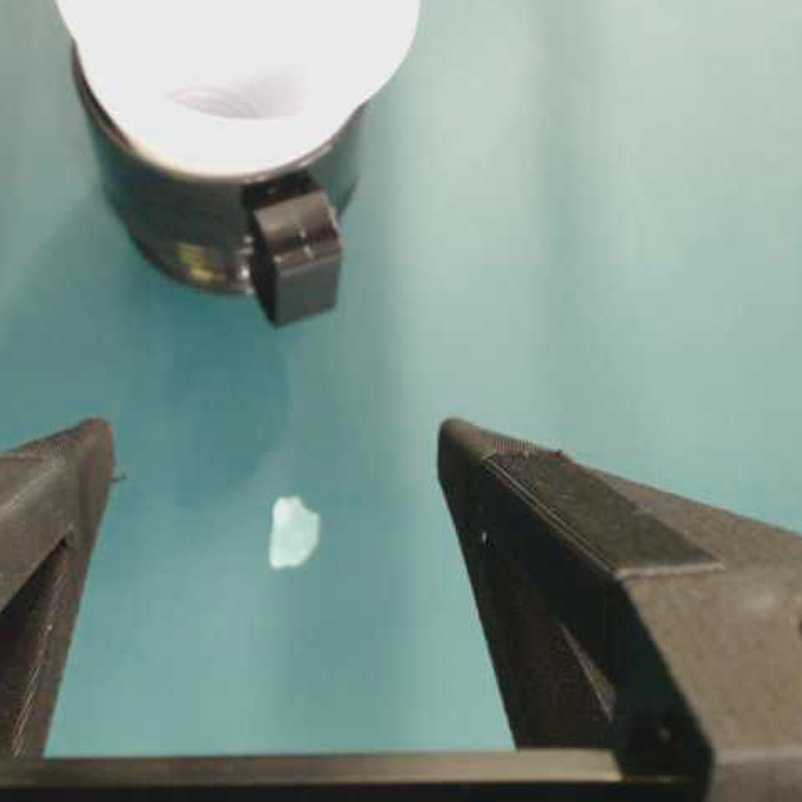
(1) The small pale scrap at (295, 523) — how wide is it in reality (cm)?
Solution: 1.2 cm
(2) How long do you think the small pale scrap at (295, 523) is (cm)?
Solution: 1.8 cm
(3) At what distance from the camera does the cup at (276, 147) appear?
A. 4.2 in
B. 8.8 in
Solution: B
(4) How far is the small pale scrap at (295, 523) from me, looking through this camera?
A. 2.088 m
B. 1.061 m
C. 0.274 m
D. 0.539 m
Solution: C
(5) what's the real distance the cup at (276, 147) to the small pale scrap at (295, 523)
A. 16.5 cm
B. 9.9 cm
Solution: B
